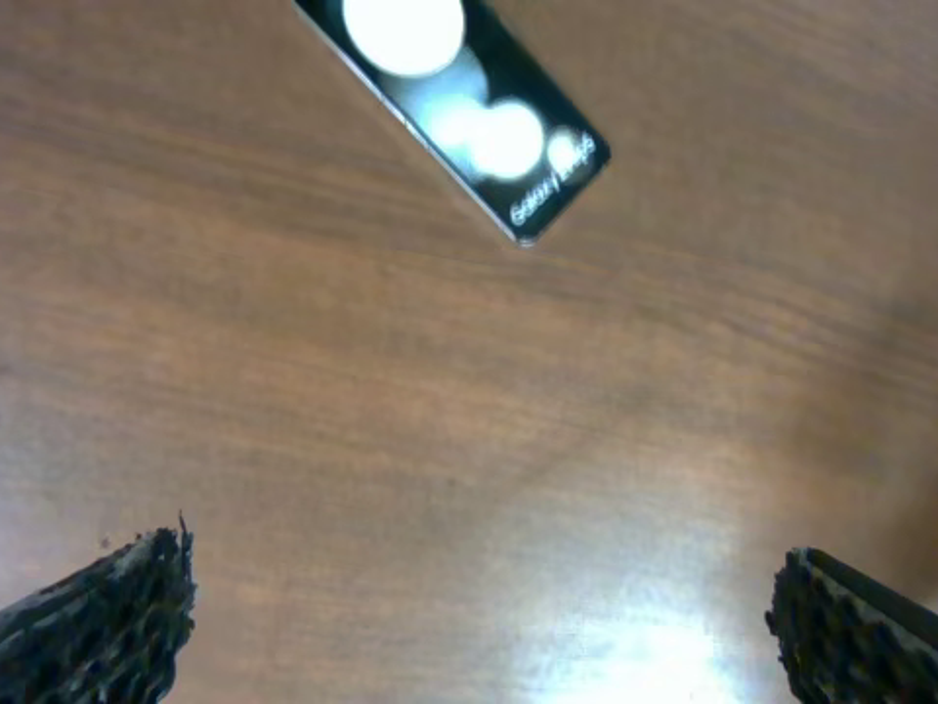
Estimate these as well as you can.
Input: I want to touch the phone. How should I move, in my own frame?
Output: 0.031 m left, 0.069 m up and 0.259 m forward to reach the phone.
